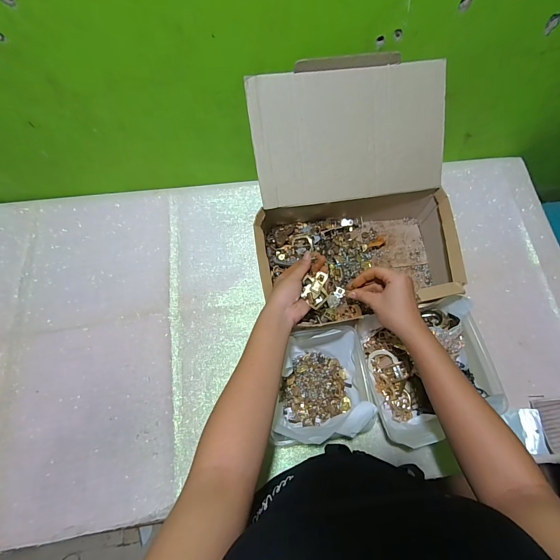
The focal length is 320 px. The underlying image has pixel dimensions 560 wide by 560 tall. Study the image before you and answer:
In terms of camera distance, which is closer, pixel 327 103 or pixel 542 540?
pixel 542 540

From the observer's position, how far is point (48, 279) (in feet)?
2.130

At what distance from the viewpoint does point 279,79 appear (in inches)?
19.69

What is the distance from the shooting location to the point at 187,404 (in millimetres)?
544

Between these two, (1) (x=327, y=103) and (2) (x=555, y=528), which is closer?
(2) (x=555, y=528)

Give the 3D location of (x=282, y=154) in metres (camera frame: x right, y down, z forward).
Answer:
(0.008, -0.201, 0.534)

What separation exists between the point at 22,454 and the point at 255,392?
44.3 cm

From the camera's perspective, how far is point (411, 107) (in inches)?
20.52

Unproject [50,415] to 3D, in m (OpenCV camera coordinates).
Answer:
(-0.375, 0.227, 0.558)

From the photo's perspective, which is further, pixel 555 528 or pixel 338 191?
pixel 338 191

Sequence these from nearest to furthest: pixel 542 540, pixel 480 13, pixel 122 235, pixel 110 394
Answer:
pixel 542 540, pixel 480 13, pixel 110 394, pixel 122 235

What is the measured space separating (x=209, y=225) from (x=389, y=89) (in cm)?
40.4

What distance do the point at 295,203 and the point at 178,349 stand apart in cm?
32.6

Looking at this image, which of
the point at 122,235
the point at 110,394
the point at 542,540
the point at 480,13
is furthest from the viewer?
the point at 122,235

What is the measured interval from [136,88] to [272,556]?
621mm

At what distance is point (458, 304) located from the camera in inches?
20.56

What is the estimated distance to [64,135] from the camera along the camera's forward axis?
0.598 m

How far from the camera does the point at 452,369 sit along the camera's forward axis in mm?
369

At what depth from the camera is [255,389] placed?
369 millimetres

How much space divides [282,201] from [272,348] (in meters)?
0.256

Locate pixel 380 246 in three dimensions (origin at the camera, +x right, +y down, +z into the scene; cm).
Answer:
(20.5, -6.6, 63.3)

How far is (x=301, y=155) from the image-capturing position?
1.756 feet

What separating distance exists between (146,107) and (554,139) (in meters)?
0.840
